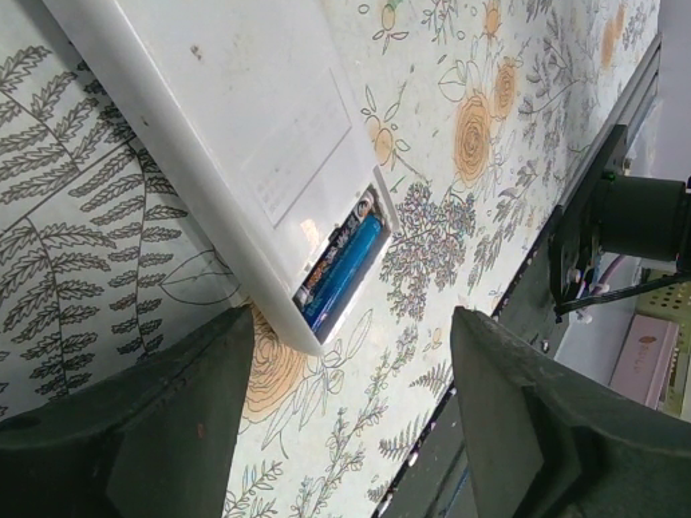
Question: Check: the surface at <139, 205> nearer than 5 centimetres to camera? True or false?
Answer: False.

Question: Is the camera more than 8 centimetres away from the surface at <352, 190>? True or false?
Answer: True.

Question: Depth difference? the surface at <512, 261> vs. the surface at <129, 333>. Give it in centimeters. Round it. Write numbers in words.
Answer: Twenty-one centimetres.

Question: Given the surface at <572, 153> and the surface at <344, 390>, return the one closer to the camera.
Answer: The surface at <344, 390>.

Question: The surface at <331, 186> is less than 20 centimetres from camera, true? True or false?
Answer: True.

